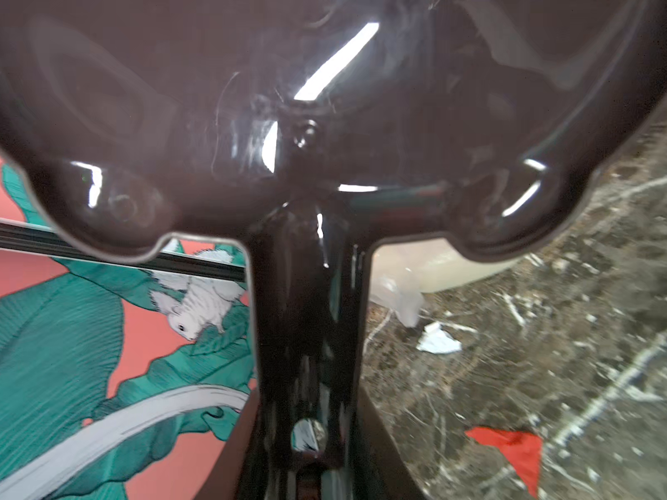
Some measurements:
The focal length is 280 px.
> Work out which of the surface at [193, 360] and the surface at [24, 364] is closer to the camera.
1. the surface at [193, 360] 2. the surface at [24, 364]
2. the surface at [24, 364]
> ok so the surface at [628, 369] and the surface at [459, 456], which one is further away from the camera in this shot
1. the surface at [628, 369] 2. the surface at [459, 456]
2. the surface at [459, 456]
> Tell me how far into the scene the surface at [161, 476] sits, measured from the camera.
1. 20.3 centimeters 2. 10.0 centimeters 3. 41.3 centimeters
3. 41.3 centimeters
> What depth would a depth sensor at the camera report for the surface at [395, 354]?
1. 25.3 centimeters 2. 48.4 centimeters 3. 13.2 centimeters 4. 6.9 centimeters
2. 48.4 centimeters
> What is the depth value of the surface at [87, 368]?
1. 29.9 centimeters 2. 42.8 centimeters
2. 42.8 centimeters
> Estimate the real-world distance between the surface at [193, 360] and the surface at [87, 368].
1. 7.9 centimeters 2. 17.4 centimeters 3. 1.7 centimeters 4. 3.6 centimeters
2. 17.4 centimeters
